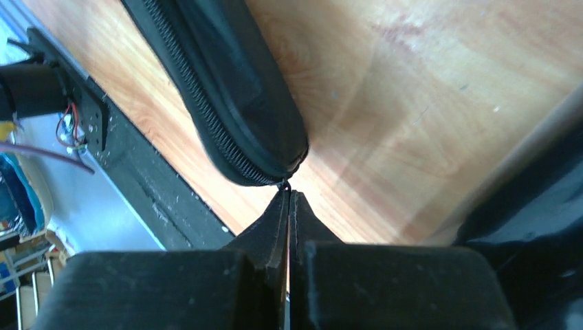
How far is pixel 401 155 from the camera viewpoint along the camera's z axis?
0.489 feet

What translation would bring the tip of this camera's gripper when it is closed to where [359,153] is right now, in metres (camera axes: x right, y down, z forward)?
(0.045, -0.023, 0.014)

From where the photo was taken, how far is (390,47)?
0.448ft

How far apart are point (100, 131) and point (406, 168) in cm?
35.6

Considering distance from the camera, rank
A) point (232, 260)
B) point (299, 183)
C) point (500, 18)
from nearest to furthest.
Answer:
point (232, 260) → point (500, 18) → point (299, 183)

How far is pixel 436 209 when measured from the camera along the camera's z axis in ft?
0.480

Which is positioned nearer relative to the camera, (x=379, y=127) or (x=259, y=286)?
(x=259, y=286)

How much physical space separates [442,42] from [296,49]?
0.076 meters

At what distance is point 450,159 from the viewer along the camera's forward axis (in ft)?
0.444

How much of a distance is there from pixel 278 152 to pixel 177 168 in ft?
0.567

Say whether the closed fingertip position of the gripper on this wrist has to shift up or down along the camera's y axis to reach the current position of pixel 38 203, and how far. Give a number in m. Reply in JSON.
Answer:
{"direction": "down", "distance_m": 0.066}

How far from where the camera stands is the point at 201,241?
0.979 ft

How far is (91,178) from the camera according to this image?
452 mm

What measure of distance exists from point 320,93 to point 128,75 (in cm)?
22.7

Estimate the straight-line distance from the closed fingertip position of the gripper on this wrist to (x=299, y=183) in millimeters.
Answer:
50

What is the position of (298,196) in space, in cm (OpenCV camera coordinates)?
(0.4, 1.5, 13.4)

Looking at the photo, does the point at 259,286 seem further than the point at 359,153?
No

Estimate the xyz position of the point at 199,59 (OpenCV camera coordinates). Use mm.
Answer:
(-44, -51, 146)

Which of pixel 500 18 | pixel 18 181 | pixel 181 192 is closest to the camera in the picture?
pixel 500 18

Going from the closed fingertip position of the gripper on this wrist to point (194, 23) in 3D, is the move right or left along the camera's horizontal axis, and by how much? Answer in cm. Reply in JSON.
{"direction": "left", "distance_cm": 4.1}

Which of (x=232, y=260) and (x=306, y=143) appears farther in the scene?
(x=306, y=143)

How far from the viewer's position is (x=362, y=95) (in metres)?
0.152

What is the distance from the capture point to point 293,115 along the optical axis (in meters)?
0.169

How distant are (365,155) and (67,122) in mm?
428

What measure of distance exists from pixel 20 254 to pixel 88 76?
482.7cm

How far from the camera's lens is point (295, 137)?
6.45 inches

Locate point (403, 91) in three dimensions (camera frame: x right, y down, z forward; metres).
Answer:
(0.055, -0.034, 0.139)
